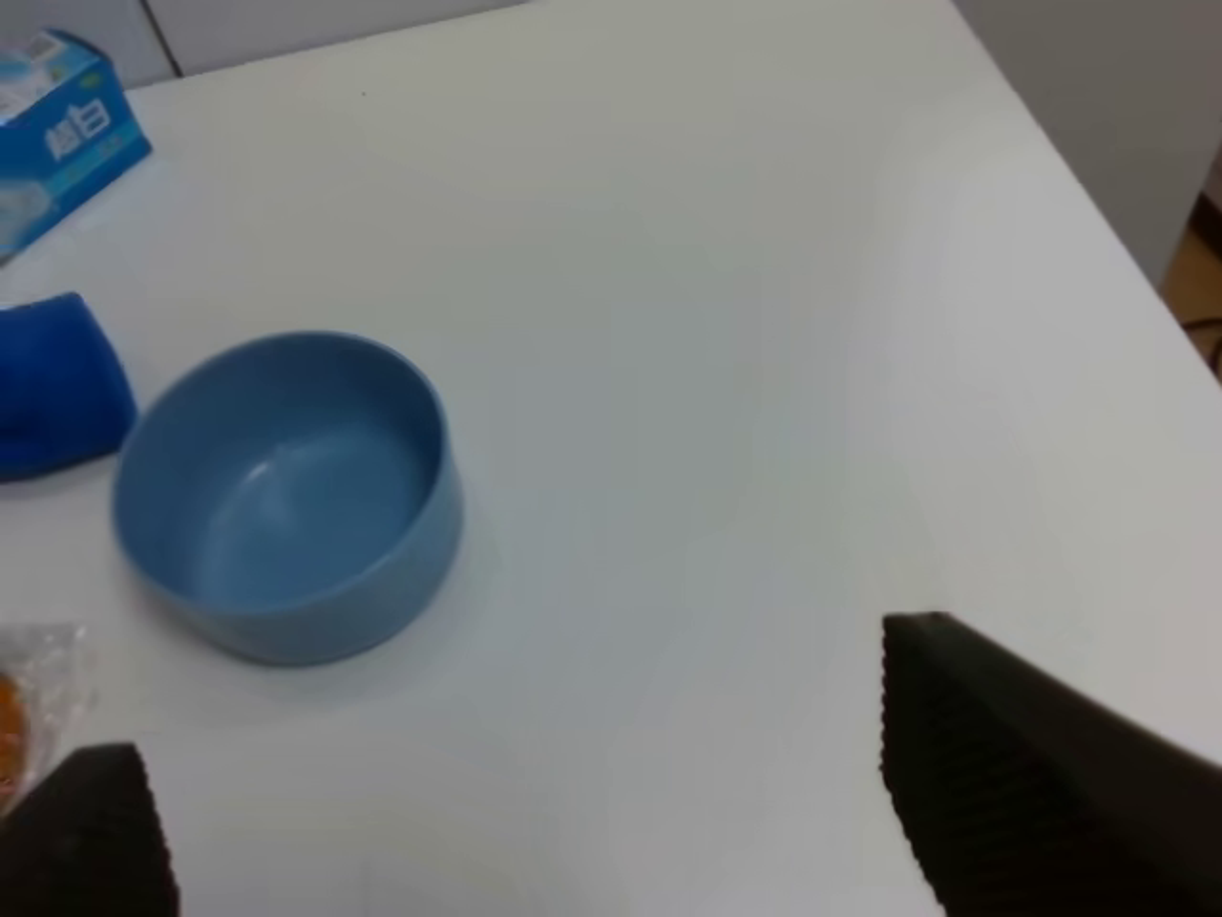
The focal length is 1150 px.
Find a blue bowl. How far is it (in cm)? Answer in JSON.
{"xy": [287, 497], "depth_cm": 40.3}
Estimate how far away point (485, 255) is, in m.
0.49
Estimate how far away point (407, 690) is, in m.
0.36
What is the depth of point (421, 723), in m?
0.35
